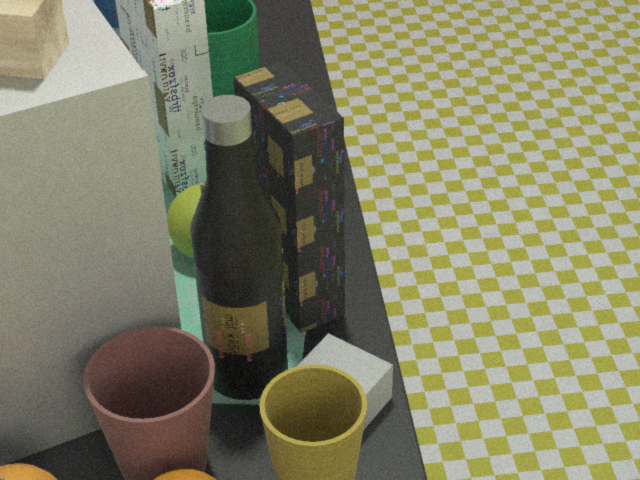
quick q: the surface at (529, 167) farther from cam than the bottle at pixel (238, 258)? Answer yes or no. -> yes
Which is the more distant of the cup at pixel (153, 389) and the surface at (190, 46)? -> the surface at (190, 46)
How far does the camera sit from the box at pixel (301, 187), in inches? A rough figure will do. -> 32 inches
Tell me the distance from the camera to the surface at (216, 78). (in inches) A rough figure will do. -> 44 inches
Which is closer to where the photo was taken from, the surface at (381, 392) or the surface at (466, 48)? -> the surface at (381, 392)
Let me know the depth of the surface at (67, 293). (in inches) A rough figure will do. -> 29 inches
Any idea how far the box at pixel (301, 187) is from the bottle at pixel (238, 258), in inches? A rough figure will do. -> 3 inches
